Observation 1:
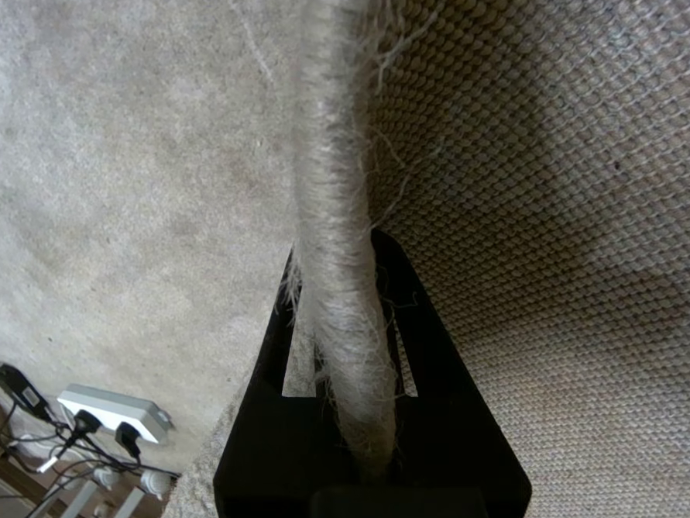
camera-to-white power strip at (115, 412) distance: 63 centimetres
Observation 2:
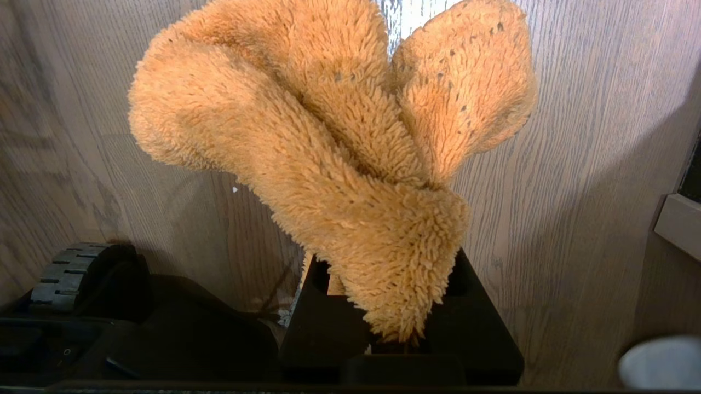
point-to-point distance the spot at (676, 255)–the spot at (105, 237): 82 centimetres
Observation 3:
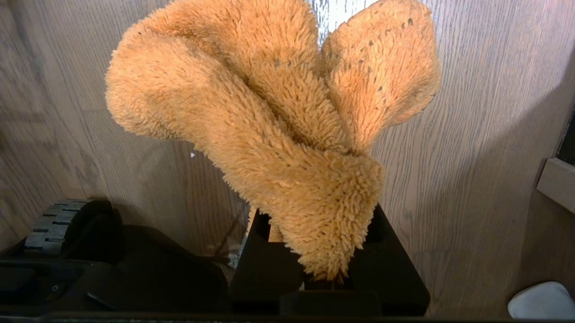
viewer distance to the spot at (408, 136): 44 centimetres
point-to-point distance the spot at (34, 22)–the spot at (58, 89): 9 centimetres
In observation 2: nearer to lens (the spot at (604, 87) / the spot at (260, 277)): The spot at (604, 87)
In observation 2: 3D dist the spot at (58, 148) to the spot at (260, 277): 31 centimetres
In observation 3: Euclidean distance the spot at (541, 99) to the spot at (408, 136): 19 centimetres
